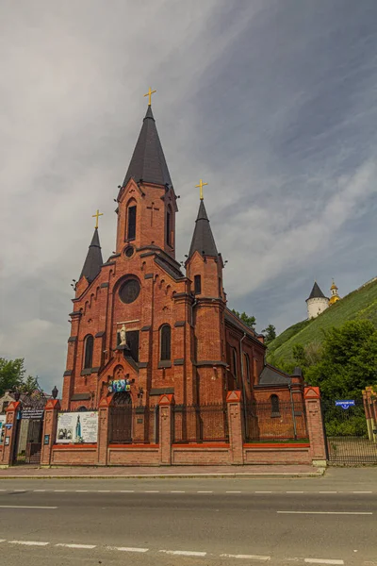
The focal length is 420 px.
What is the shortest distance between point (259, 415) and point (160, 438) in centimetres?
1420

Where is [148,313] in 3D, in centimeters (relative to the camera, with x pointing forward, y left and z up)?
(3003, 289, -221)

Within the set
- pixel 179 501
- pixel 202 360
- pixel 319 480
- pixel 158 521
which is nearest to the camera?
pixel 158 521

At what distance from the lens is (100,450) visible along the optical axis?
73.7ft

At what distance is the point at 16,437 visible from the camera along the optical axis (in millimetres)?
25391

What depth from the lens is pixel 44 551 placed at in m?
6.76

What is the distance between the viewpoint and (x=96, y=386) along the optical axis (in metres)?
29.6

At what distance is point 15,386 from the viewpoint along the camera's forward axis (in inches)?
2383

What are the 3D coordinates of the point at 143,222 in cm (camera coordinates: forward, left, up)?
(3500, 377, 512)

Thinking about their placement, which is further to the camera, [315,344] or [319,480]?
[315,344]

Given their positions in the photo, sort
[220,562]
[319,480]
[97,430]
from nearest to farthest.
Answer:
[220,562] < [319,480] < [97,430]

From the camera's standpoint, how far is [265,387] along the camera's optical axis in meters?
38.3

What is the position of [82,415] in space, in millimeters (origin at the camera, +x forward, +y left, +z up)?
(23922, 6104, -7623)

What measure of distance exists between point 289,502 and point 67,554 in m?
6.09

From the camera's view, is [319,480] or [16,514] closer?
[16,514]

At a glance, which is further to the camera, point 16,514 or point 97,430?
point 97,430

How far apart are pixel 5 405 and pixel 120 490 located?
1529 inches

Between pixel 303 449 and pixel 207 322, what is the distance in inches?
464

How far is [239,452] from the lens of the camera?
65.5 ft

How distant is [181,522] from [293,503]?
11.0 ft

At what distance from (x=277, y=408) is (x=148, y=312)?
1448 centimetres

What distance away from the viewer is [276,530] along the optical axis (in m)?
7.52

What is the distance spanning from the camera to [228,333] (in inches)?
1342
